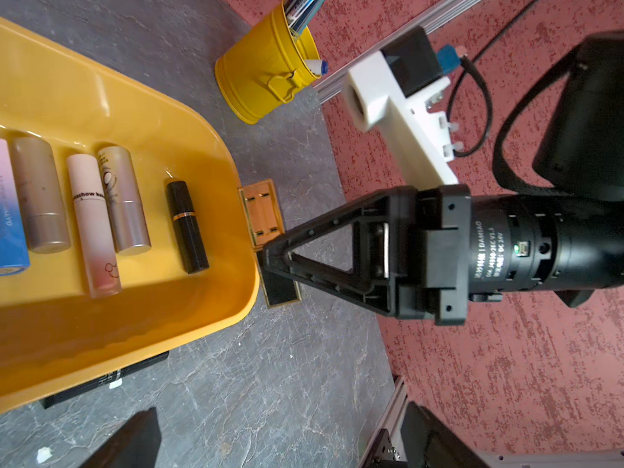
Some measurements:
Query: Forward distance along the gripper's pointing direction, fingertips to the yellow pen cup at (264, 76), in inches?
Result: 14.3 in from the fingertips.
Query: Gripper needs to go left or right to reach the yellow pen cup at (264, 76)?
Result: Pretty sure it's left.
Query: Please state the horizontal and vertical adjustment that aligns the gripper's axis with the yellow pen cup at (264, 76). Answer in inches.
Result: Go 0.8 in left and 4.4 in up.
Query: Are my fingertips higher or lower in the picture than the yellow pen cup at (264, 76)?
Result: In the picture, the fingertips appear lower than the yellow pen cup at (264, 76).
